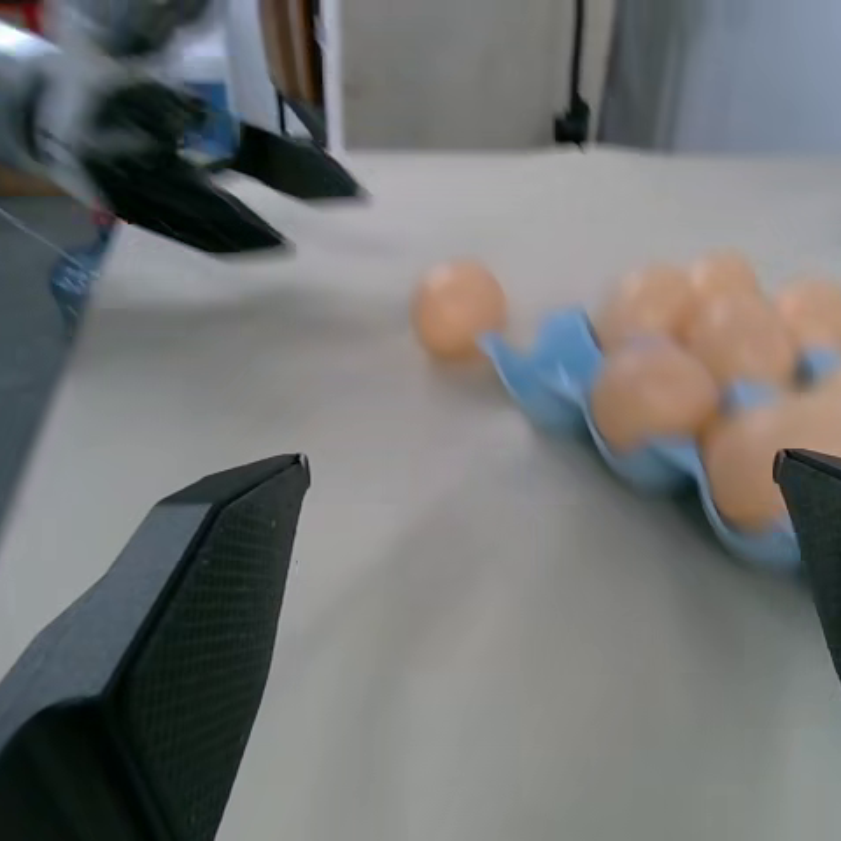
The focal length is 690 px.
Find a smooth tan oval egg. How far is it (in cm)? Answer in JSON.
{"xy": [740, 337], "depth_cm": 26.1}
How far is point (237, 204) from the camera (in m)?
0.31
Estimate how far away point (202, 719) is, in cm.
6.7
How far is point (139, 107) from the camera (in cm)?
28.5
